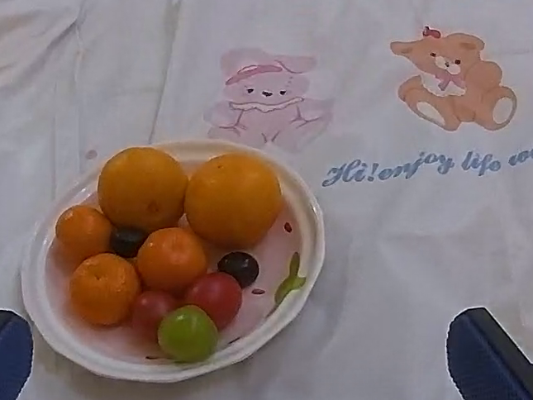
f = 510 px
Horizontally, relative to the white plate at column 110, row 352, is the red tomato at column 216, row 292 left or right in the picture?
right
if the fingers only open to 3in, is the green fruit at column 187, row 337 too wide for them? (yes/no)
no
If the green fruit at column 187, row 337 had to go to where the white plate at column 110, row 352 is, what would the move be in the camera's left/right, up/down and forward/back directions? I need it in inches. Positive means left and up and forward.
[+1.9, -0.8, +0.9]
